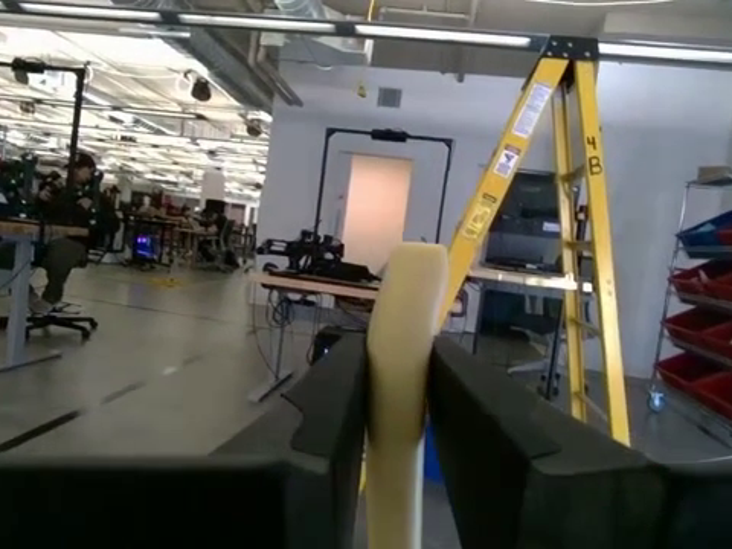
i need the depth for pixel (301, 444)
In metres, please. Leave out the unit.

0.061

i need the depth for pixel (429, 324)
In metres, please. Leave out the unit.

0.097

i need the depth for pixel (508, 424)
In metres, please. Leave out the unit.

0.068

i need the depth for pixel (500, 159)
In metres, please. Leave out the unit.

1.566

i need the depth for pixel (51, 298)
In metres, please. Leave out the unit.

3.252

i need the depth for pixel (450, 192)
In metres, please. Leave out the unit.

3.735

